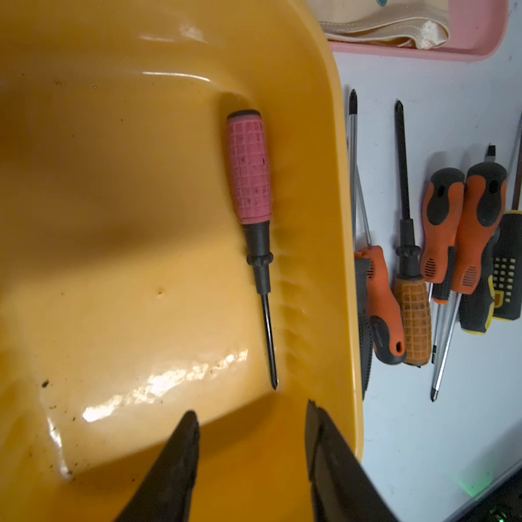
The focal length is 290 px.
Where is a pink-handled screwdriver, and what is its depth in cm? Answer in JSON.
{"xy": [244, 124], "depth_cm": 15.0}
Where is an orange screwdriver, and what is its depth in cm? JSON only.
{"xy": [485, 191], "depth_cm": 22.7}
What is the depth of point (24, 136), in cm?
13.1
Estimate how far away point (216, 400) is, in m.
0.183
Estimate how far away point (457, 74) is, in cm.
23.5
